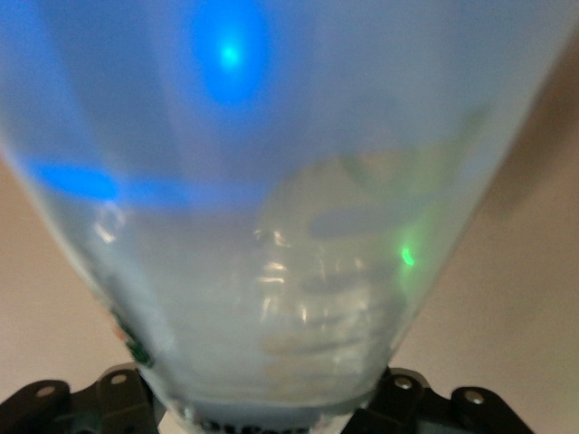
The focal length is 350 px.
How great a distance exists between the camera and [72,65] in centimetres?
14.9

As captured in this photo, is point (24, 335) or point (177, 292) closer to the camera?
point (177, 292)

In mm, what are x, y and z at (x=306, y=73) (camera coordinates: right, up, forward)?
(6, 60, 143)

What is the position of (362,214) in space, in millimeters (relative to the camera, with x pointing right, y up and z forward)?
(34, 3, 170)

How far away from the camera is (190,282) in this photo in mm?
169

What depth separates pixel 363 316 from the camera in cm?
18.3

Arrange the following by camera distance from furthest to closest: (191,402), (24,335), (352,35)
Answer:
1. (24,335)
2. (352,35)
3. (191,402)

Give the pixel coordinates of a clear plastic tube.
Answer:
[272,227]

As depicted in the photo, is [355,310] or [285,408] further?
[355,310]

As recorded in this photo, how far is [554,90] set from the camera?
0.12 meters

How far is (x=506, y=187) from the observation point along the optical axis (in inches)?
5.47

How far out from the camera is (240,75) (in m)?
0.14

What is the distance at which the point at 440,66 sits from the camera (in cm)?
13.8

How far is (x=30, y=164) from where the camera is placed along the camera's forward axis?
17.3cm

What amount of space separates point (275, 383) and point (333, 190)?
0.302ft

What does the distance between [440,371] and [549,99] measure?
0.579 feet

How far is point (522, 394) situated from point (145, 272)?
9.66 inches

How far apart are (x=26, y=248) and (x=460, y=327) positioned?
0.865 ft
